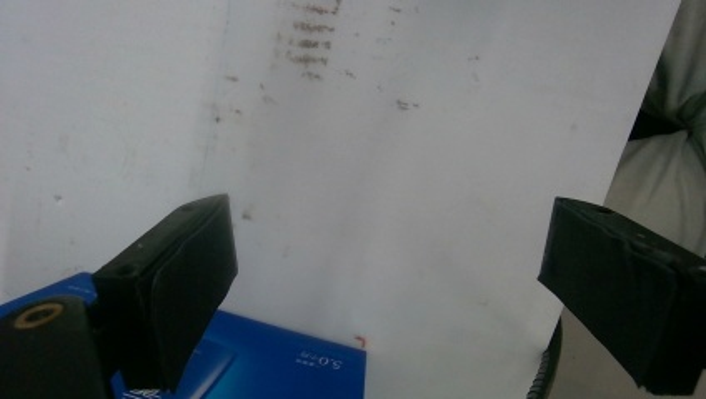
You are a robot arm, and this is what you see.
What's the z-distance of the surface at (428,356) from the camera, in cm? The camera is 29.4 cm from the surface at (428,356).
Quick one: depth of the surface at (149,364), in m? I'd estimate 0.065 m.
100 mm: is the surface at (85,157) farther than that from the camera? yes
